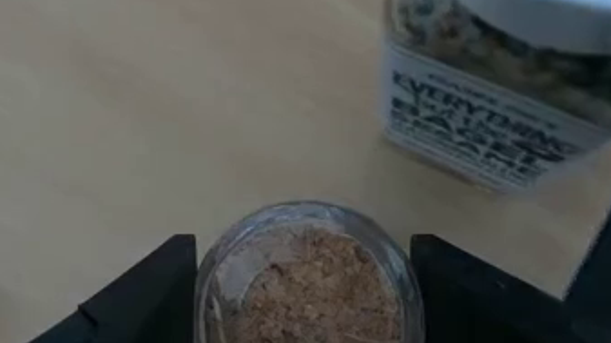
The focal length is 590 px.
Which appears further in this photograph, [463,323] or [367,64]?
[367,64]

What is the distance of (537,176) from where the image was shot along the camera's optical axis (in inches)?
5.26

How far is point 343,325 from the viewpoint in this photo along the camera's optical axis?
3.66 inches

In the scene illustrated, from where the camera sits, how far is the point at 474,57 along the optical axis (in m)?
0.091

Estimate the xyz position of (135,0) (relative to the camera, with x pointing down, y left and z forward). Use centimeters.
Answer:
(-5.7, 5.8, 19.2)

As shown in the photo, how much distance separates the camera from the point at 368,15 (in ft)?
0.599

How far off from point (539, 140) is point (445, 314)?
0.128ft

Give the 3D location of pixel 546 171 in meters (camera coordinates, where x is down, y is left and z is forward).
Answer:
(0.000, -0.050, 0.128)

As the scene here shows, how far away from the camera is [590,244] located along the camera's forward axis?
6.38 inches

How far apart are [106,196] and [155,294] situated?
0.369 ft

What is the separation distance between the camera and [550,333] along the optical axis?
0.232ft

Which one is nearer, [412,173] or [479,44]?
[479,44]

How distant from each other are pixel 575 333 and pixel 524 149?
53mm

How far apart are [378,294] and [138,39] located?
132 mm

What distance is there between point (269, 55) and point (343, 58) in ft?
0.076

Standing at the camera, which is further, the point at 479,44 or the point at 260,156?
the point at 260,156

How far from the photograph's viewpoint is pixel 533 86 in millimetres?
89

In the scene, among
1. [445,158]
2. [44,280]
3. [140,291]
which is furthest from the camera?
[44,280]

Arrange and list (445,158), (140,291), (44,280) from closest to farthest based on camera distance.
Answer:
(140,291), (445,158), (44,280)

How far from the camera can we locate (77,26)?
0.630 feet

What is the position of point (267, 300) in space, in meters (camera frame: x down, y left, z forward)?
(0.020, 0.006, 0.094)

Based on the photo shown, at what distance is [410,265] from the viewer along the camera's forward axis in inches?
3.82

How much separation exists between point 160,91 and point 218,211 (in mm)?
44
